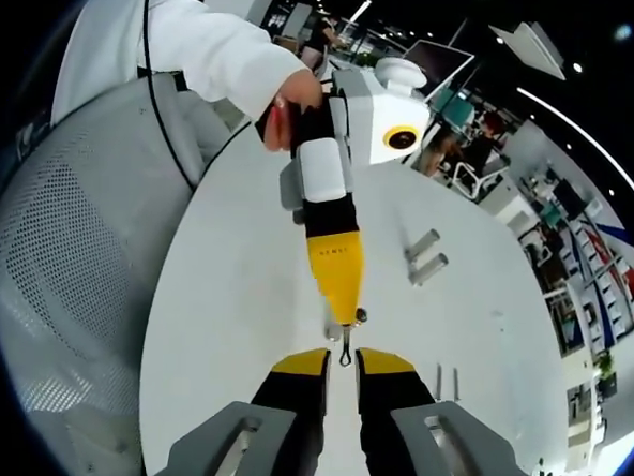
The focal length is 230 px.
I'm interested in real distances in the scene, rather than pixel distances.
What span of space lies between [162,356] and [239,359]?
75 millimetres

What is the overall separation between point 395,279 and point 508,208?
3.480m

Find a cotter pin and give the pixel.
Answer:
(345, 356)

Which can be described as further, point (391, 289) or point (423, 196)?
point (423, 196)

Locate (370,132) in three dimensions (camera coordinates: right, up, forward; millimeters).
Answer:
(36, 74, 144)

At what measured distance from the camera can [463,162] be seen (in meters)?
1.799

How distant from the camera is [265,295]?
22.6cm

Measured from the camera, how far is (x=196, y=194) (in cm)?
27.2

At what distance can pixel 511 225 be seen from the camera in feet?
9.052

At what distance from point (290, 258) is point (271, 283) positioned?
0.042 metres

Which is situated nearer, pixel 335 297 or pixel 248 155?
pixel 335 297

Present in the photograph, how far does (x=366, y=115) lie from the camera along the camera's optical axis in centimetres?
12.8

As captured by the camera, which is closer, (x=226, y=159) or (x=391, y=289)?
(x=391, y=289)

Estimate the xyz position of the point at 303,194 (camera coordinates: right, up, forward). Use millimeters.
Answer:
(-6, 20, 106)

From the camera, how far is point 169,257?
20.8cm

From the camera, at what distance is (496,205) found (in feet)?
8.560

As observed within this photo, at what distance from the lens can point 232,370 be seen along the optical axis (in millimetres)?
168

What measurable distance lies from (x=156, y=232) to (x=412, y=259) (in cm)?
36.5
